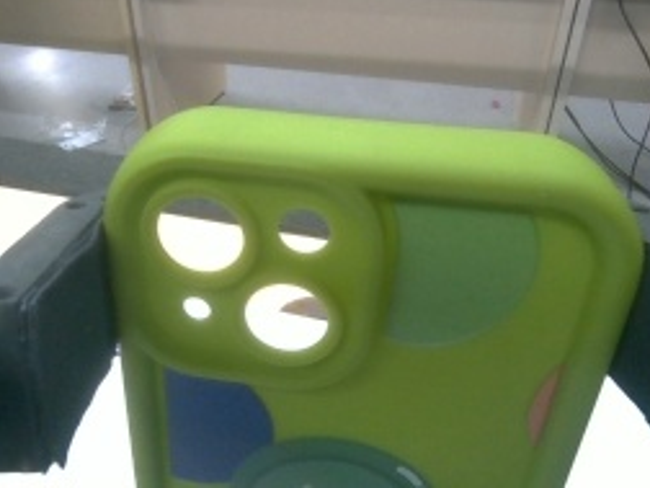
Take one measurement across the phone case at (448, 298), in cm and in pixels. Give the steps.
Real size ~ 7.7 cm
Edge pixels: (114, 298), (630, 298)
Size in the image = 630 - 114 = 516 px
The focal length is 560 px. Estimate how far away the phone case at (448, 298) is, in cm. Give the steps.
Depth = focal length * real size / size in the image = 560 * 7.7 / 516 = 8.4 cm
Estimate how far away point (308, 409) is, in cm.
9.1
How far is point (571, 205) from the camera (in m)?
0.07
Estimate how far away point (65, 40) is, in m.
1.74
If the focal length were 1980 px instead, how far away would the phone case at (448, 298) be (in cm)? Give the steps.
Depth = focal length * real size / size in the image = 1980 * 7.7 / 516 = 29.5 cm
